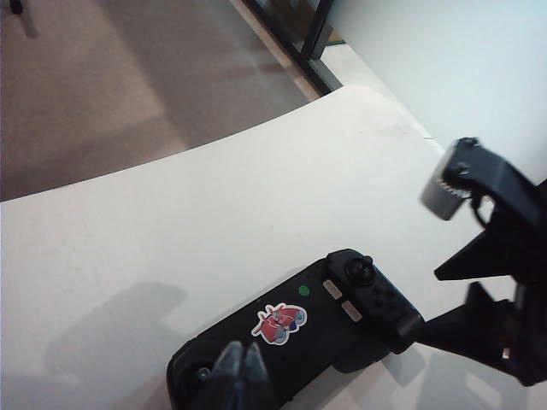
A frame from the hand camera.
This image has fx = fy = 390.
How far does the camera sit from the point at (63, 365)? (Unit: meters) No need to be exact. Close to 0.29 m.
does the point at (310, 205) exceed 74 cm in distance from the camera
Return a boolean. false
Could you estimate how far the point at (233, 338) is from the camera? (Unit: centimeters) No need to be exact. Roughly 31 cm from the viewpoint.
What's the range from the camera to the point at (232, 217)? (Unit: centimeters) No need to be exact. Looks like 41 cm.
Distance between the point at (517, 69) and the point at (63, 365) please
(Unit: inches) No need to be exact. About 49 in.
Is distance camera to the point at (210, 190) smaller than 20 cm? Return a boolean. false
